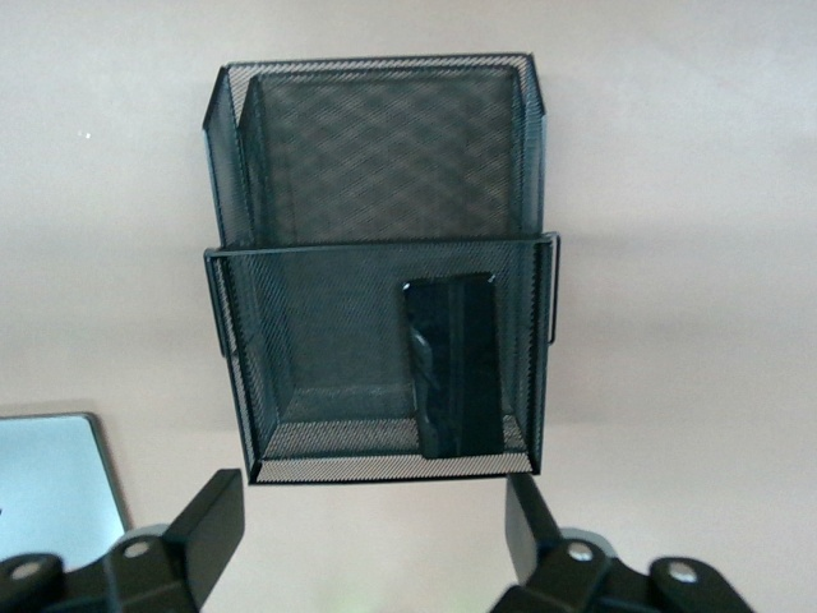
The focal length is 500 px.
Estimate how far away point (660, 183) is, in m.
0.484
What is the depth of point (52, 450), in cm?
56.6
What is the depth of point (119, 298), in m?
0.517
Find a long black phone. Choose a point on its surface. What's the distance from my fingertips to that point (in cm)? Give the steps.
Where the fingertips would meet: at (379, 488), depth ~ 16.4 cm
Long black phone: at (452, 370), depth ~ 39.4 cm
Forward = object depth - fingertip depth = 39.4 - 16.4 = 23.0 cm
Right of the fingertips ~ 4.3 cm
Down from the fingertips ~ -1.0 cm
Straight-line distance = sqrt(forward**2 + right**2 + down**2) = sqrt(23.0**2 + 4.3**2 + (-1.0)**2) = 23.4 cm
